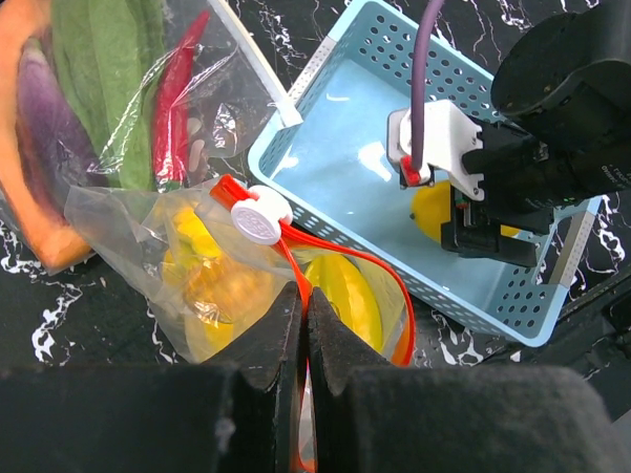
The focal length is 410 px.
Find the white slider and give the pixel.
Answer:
(257, 218)

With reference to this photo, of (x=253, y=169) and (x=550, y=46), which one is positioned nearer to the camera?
(x=550, y=46)

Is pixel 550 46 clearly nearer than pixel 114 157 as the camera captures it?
Yes

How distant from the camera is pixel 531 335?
352 mm

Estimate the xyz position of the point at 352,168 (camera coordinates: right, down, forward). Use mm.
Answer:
(38, -70, 426)

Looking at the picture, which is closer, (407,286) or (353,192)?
(407,286)

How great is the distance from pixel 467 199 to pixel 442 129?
0.058 metres

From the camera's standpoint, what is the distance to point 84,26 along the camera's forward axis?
0.335 meters

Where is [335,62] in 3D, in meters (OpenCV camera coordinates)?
(0.020, -0.178, 0.420)

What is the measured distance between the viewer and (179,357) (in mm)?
358

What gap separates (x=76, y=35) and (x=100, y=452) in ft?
1.318

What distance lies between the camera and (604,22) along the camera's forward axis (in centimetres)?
18.9

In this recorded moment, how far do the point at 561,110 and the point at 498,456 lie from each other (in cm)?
22.7

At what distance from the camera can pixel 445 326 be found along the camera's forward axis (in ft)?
1.375

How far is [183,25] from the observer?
14.11 inches

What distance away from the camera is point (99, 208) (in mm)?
302

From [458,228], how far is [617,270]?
12.08 inches

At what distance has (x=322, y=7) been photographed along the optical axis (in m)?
0.458
